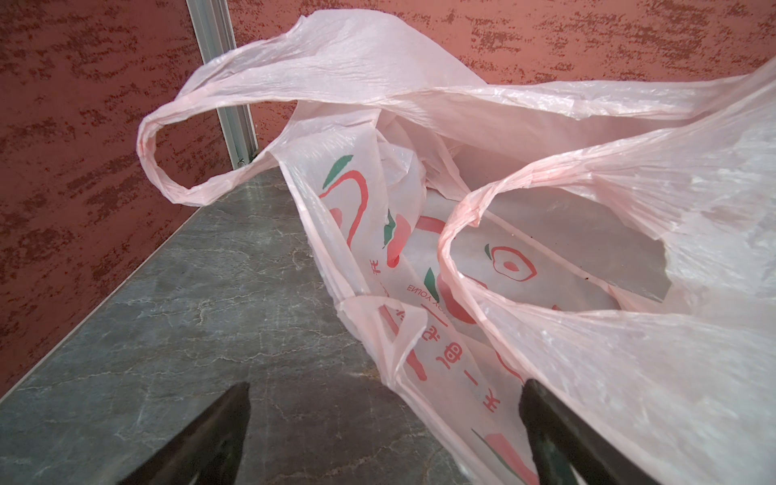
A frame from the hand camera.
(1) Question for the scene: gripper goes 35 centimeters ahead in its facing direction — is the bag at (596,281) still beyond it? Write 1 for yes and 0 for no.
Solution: 0
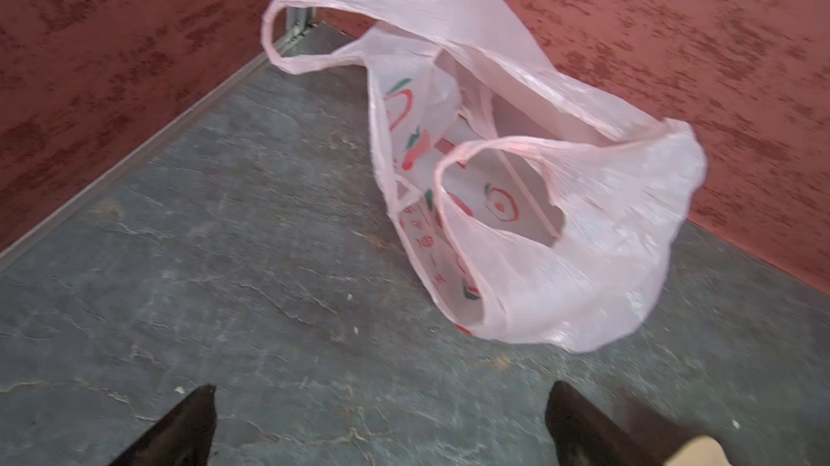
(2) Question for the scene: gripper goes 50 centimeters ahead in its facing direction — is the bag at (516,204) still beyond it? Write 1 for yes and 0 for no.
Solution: 0
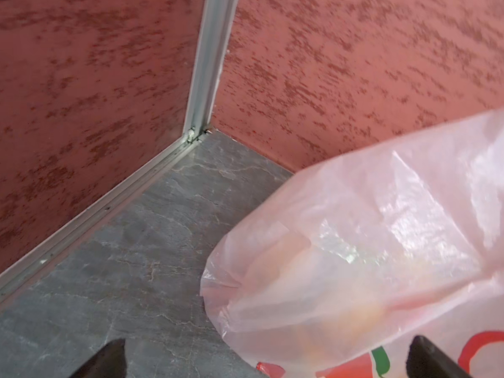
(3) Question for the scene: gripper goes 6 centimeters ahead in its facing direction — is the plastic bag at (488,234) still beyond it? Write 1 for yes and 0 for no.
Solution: 1
